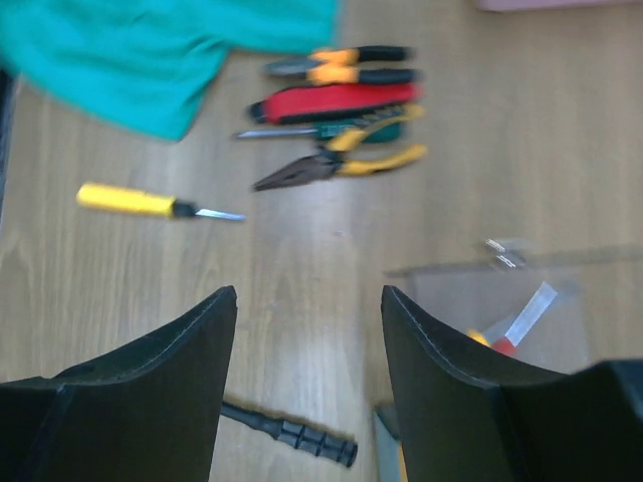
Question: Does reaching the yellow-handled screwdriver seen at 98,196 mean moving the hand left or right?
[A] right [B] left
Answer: B

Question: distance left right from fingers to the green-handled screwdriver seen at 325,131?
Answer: right by 0.8 centimetres

